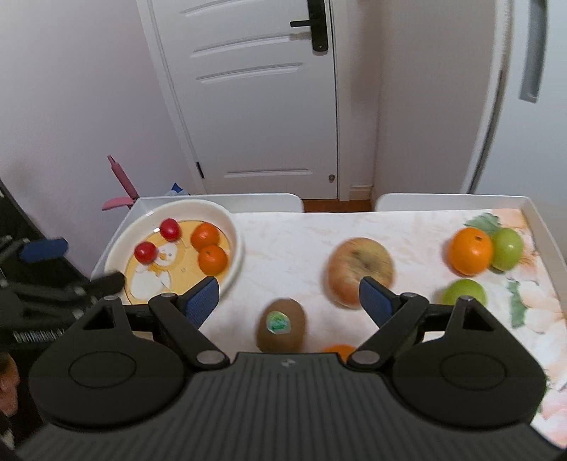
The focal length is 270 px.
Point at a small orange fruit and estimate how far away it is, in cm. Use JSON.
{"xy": [471, 250], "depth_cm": 24.8}
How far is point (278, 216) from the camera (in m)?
0.37
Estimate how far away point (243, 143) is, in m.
1.28
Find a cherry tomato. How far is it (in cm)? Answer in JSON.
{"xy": [170, 229], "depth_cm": 34.8}
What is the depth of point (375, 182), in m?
1.30
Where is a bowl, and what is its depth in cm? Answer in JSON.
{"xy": [181, 210], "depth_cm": 37.6}
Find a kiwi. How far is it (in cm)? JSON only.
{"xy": [280, 330], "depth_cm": 22.5}
